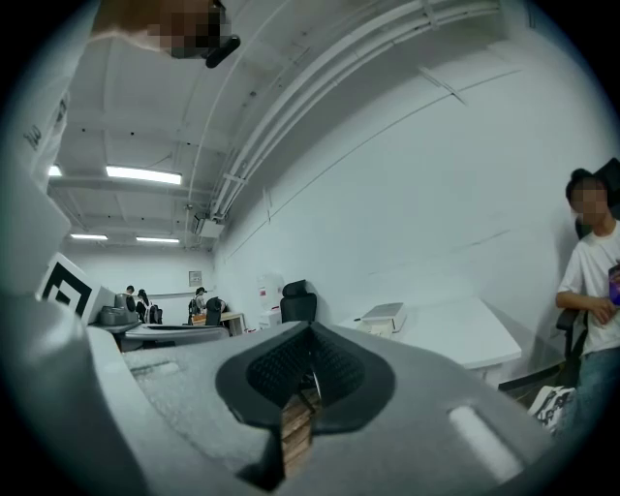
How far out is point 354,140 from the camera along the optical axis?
3.896 feet

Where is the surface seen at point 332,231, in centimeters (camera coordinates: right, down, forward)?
(19.2, -15.9, 131.8)

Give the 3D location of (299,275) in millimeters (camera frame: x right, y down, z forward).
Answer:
(-132, 301, 1596)

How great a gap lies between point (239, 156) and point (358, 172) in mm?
1493

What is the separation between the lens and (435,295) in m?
0.732

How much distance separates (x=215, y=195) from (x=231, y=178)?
1.031 meters

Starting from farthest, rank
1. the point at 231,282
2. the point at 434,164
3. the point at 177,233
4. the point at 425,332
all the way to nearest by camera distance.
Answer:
the point at 177,233 > the point at 231,282 > the point at 434,164 > the point at 425,332

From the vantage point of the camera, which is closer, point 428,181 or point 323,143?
point 428,181

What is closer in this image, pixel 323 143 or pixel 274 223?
pixel 323 143

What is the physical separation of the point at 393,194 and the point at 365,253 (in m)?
0.492

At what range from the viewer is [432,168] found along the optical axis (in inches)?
29.63

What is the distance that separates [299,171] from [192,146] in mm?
2227

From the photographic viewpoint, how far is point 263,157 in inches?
66.39

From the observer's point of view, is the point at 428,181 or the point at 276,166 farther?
the point at 276,166

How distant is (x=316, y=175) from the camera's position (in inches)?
59.12

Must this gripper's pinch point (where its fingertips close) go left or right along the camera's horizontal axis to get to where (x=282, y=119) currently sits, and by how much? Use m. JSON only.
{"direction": "left", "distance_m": 0.307}

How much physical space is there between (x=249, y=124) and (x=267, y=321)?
2.763m

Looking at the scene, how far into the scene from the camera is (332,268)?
51.10 inches

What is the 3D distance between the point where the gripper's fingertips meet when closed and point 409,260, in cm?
100.7

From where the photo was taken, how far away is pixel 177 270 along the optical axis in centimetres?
398.1

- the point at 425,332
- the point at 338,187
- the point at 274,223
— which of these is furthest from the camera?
the point at 274,223

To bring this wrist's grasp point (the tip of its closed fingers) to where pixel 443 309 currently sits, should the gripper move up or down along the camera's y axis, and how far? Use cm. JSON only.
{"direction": "down", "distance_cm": 29.3}

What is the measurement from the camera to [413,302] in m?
0.826

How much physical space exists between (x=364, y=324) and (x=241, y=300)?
9.106ft

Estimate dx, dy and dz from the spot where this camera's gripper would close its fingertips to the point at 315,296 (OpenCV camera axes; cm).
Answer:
(4.0, 39.9, 121.6)

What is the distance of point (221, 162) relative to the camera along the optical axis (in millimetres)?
2431

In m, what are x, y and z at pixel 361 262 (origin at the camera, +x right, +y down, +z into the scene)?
(0.392, 0.107, 1.110)
